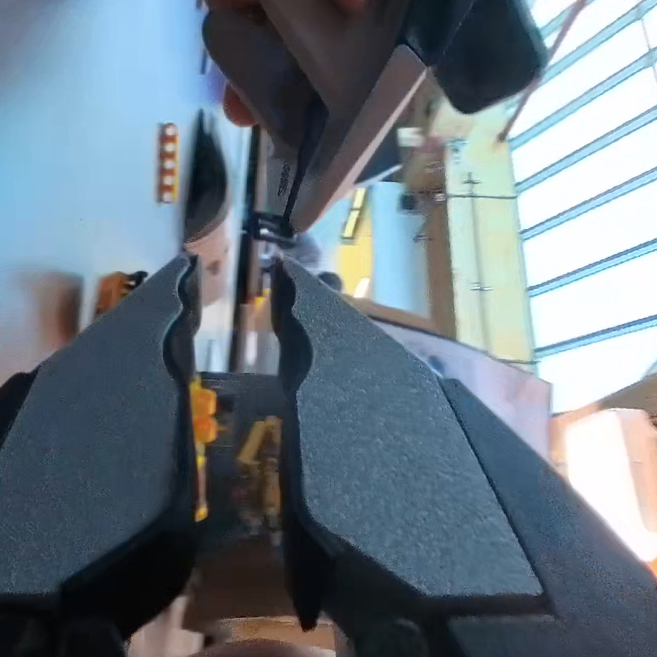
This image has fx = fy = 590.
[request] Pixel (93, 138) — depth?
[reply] roughly 0.18 meters
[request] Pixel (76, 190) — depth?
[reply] roughly 0.16 meters
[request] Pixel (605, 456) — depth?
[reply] roughly 3.49 meters
